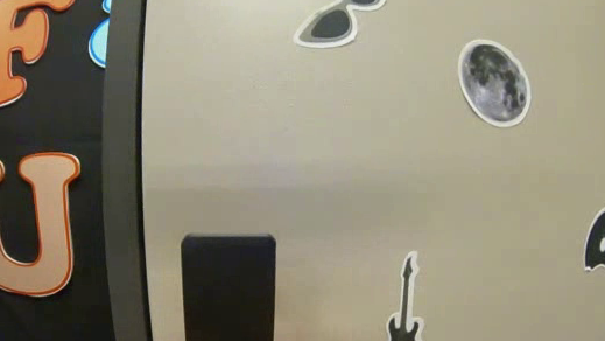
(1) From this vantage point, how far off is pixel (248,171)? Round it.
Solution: 7 in.
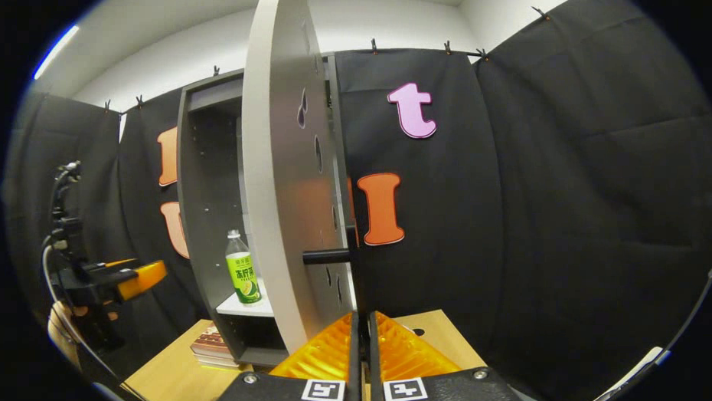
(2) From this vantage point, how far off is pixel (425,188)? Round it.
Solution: 17 in.
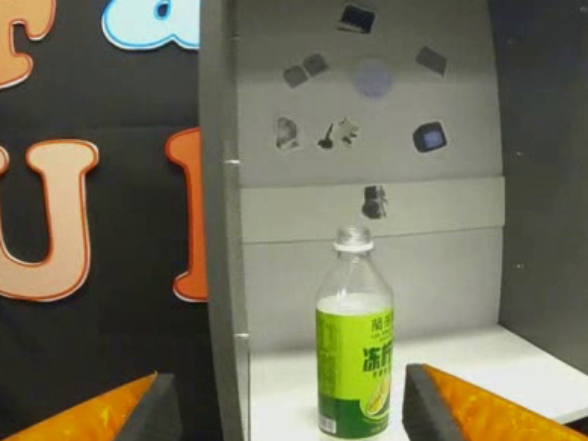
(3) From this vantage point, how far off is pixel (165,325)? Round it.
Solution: 31 in.
